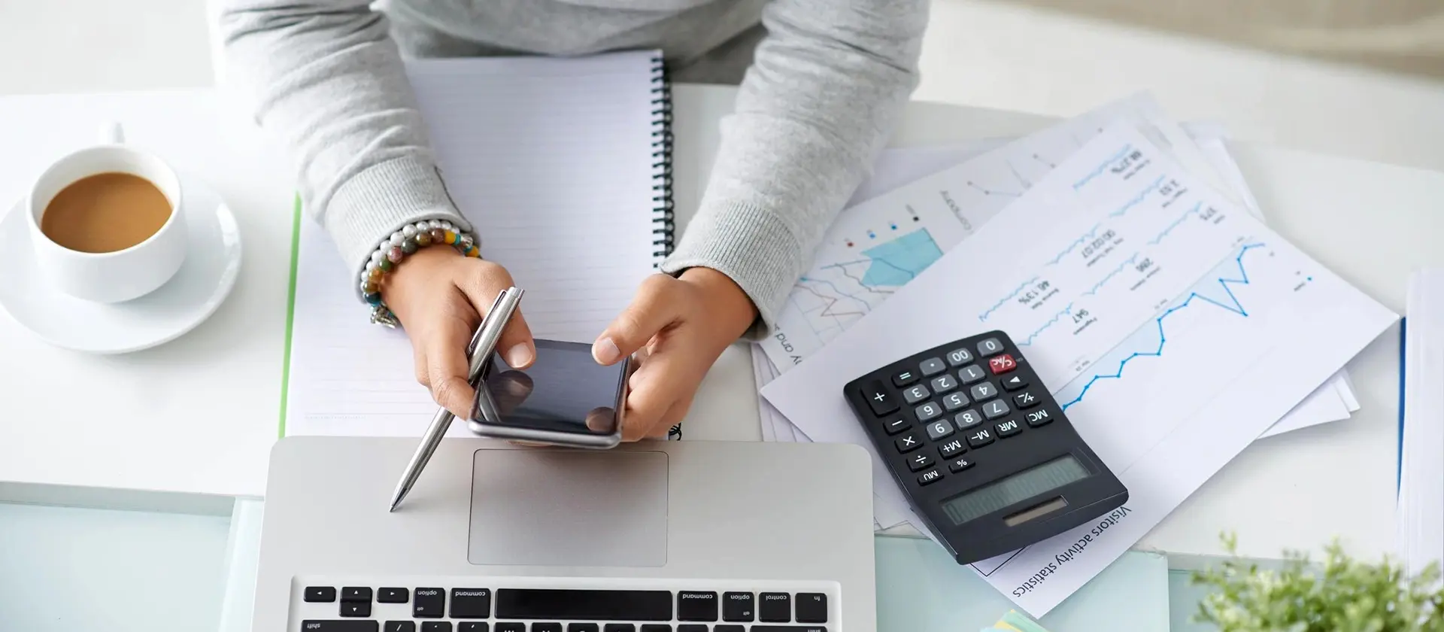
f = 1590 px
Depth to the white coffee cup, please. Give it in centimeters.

~82.7 cm

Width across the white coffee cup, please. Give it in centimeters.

~8.2 cm

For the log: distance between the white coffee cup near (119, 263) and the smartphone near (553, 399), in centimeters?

~24.6 cm

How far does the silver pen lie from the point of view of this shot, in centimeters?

~78.9 cm

